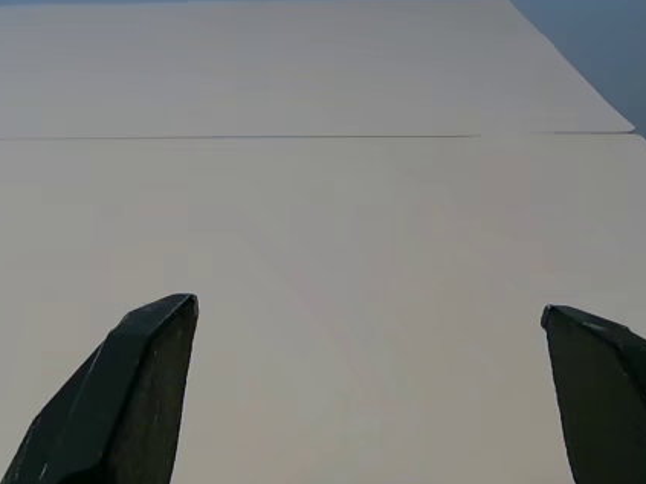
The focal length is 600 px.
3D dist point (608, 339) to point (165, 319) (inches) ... 3
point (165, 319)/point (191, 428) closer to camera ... point (165, 319)
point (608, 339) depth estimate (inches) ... 4
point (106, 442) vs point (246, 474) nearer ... point (106, 442)
